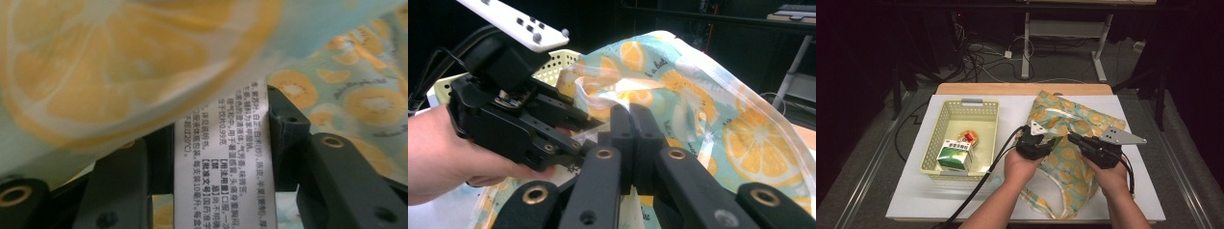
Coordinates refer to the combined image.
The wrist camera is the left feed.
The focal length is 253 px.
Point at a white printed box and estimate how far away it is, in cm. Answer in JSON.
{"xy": [222, 174], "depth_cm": 8.7}
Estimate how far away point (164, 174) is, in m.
0.086
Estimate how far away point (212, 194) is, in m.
0.084
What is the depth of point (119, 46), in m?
0.070
